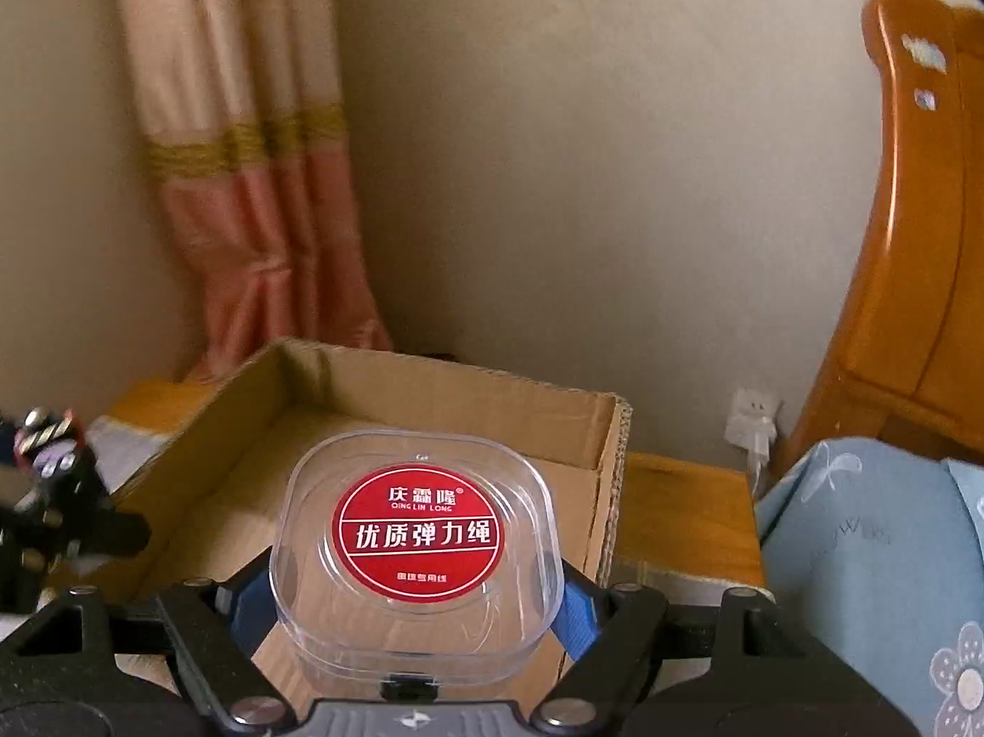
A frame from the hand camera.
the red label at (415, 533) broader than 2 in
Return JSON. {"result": false}
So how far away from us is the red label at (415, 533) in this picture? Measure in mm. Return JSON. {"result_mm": 121}
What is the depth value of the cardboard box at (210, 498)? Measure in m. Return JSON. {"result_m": 0.336}
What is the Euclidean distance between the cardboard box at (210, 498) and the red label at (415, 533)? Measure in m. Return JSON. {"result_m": 0.255}
